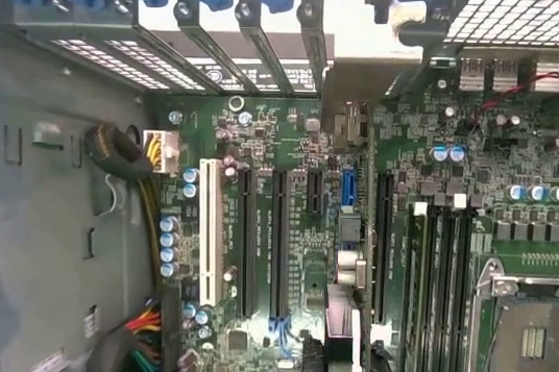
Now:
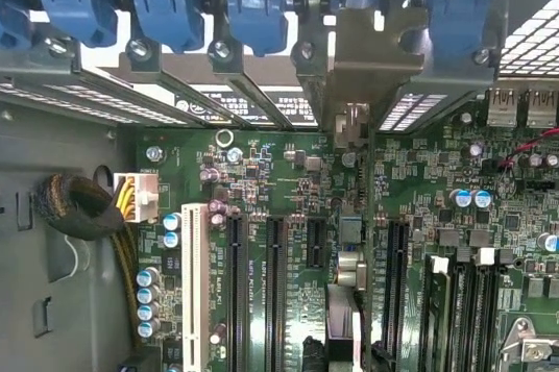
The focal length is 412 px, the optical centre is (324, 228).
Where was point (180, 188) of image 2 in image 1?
[197, 148]
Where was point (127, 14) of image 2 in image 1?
out of view
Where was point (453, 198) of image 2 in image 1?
[432, 154]
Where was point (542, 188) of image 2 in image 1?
[507, 144]
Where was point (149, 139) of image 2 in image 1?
[171, 104]
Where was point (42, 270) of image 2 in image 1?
[88, 204]
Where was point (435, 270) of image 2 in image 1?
[416, 213]
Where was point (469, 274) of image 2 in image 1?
[447, 221]
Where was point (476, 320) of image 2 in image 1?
[452, 261]
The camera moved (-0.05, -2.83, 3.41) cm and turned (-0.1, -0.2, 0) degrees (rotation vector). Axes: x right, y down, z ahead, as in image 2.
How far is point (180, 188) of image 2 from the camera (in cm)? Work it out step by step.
Match in image 1: (197, 148)
Lens distortion: small
With the camera's turn undone = (197, 148) rotated by (0.1, 0.2, 0) degrees = (199, 147)
Parallax in y = 147 - 188 = -41 px
Pixels from centre = 147 - 228 = -81 px
Depth = (focal length * move down - pixels from centre * move ahead) / parallax = (412 * (-2.83) - (-81) * 3.41) / (-41) = (-1165.96 - (-276.21)) / (-41) = -889.75 / (-41) = 21.7 cm
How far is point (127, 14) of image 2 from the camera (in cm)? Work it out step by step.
Match in image 1: out of view, so can't triangulate
Estimated depth ≈ 9.6 cm
